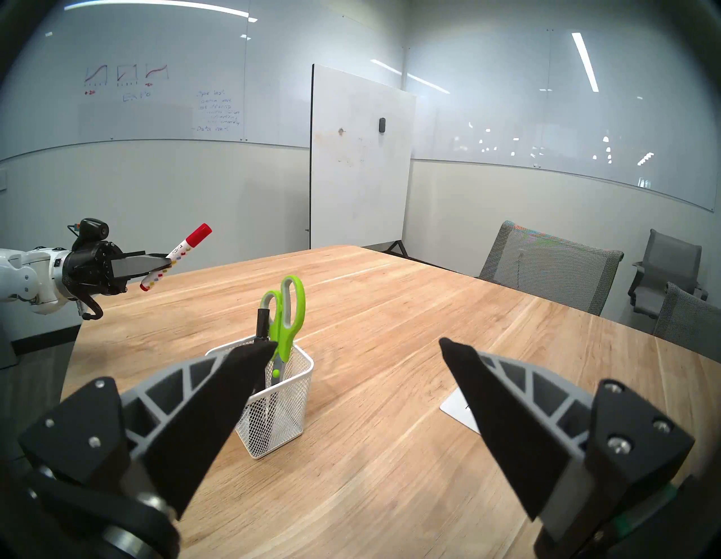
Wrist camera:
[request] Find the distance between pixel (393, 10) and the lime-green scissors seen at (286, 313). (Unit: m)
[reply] 3.45
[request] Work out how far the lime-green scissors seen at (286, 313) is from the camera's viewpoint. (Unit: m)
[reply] 0.33
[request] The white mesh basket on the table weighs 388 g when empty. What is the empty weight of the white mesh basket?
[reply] 388 g
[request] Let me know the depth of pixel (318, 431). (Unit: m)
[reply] 0.33
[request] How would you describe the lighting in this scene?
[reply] Bright indoor lighting
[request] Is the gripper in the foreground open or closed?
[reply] Open
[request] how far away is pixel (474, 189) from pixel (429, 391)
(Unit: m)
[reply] 2.53
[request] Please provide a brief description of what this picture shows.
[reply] A robot gripper's view of a wooden table in a meeting room shows a white mesh basket holding green-handled scissors, with another robot arm gripping a red-capped marker and whiteboards and chairs in the background.
